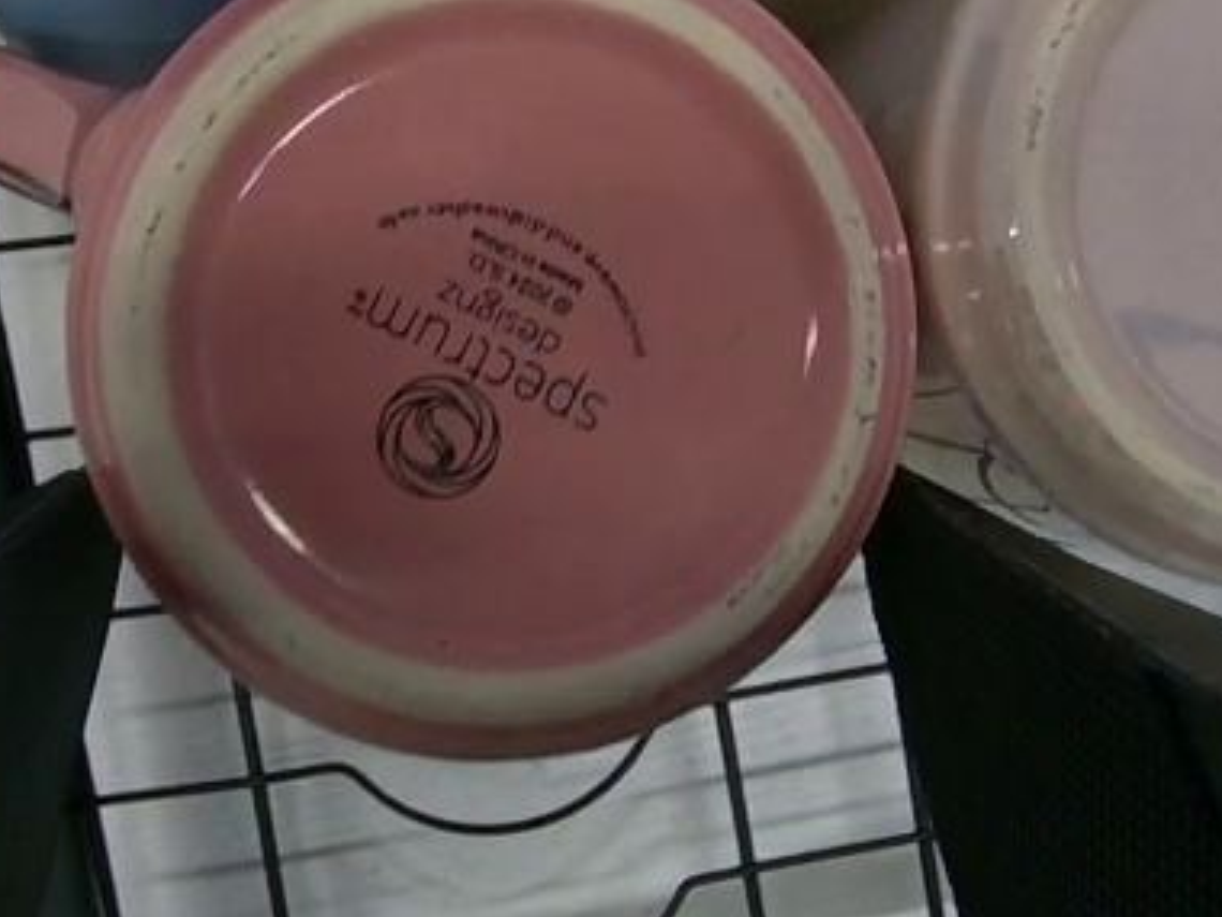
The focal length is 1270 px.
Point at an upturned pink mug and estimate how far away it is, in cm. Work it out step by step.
Location: (487, 323)
Endpoints: (97, 488), (859, 128)
Span in the image = sqrt((859 - 97)**2 + (488 - 128)**2) = 843 px
Physical span ~ 8.2 cm
Depth = focal length * physical span / span in the image = 1270 * 8.2 / 843 = 12.4 cm
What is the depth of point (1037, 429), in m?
0.129
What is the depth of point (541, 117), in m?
0.122
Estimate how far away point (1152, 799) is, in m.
0.082
